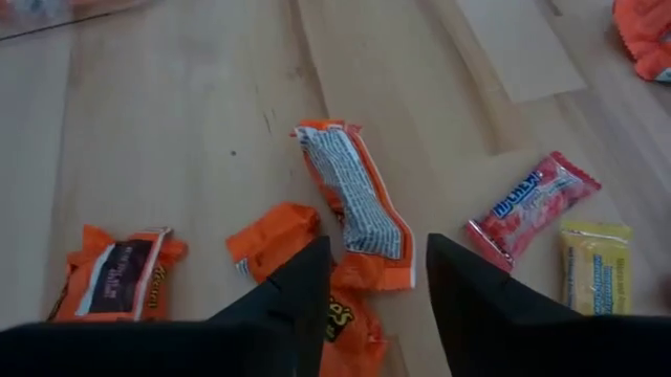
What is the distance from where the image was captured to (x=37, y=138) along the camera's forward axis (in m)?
0.176

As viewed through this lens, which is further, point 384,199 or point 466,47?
point 466,47

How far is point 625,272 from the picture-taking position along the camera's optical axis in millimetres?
126

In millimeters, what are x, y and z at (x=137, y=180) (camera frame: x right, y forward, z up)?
(-97, 164, 4)

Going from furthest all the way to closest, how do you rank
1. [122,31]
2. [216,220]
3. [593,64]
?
1. [122,31]
2. [593,64]
3. [216,220]

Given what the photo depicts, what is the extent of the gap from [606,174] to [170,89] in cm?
22.3

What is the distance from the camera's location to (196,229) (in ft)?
0.502

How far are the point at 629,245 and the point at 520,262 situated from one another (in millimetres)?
47

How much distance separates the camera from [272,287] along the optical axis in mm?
71

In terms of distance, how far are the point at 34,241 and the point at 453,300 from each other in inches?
7.15

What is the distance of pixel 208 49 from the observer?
0.196 metres

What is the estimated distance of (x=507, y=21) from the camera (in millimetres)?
195

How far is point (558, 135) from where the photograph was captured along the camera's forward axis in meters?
0.164

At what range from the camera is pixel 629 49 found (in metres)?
0.178

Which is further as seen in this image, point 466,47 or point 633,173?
point 466,47

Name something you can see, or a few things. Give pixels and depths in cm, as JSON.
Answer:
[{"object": "yellow sweet", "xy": [594, 266], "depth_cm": 13.0}, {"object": "pink sweet", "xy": [534, 202], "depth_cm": 14.2}, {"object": "crumpled orange wrapper", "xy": [271, 238], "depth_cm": 14.2}]

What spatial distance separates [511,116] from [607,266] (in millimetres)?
79

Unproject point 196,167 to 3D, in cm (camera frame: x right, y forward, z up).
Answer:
(-6.9, 16.6, 1.1)
